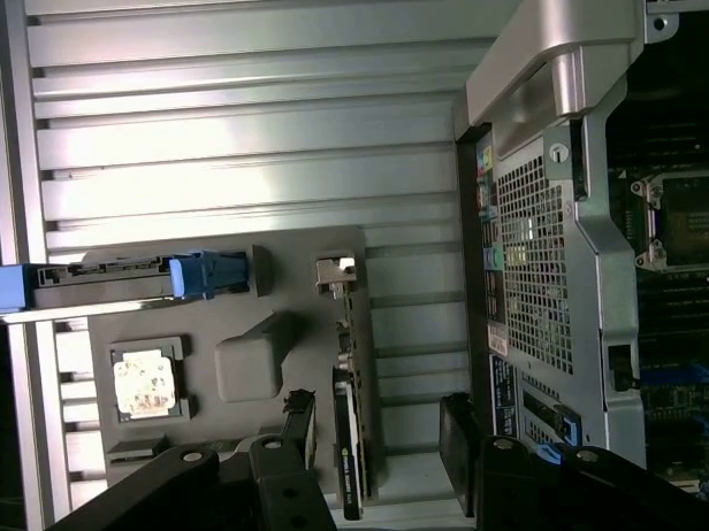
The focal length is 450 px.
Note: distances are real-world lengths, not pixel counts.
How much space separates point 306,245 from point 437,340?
0.418 ft

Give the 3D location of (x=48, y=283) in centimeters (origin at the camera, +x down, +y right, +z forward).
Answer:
(0.8, -13.5, 19.8)

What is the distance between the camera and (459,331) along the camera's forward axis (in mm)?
357

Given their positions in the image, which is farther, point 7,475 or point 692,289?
point 7,475

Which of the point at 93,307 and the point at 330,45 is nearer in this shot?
the point at 93,307

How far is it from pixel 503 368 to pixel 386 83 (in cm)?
23.7

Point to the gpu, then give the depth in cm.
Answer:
(350, 433), 27.6 cm

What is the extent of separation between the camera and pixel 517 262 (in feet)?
0.912

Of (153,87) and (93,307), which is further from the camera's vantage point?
(153,87)

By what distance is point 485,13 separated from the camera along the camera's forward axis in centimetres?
35.2

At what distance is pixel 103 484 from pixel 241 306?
0.596ft

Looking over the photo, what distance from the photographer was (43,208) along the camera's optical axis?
35.3 cm

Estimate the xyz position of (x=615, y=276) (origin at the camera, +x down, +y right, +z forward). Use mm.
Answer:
(5, 110, 190)

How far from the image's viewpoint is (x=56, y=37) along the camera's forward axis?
35.3 centimetres

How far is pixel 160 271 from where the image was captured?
200mm

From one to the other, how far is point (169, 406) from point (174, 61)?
10.43 inches

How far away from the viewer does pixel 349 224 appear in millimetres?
354

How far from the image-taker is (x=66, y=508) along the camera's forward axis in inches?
13.92
